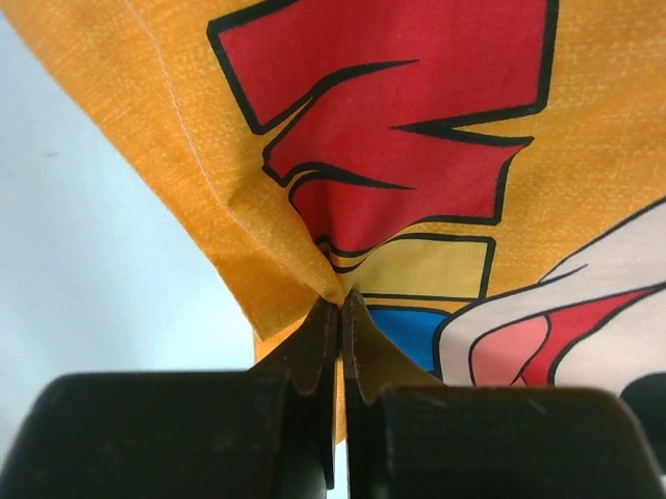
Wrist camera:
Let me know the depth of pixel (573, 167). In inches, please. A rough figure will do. ~4 in.
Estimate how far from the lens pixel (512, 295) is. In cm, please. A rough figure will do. ~13 cm.
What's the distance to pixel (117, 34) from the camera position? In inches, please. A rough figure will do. ~4 in.
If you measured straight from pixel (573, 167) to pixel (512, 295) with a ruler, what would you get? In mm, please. ~46 mm.
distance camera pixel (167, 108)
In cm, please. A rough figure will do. ~10 cm.
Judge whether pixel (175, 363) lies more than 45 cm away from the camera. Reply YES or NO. NO.
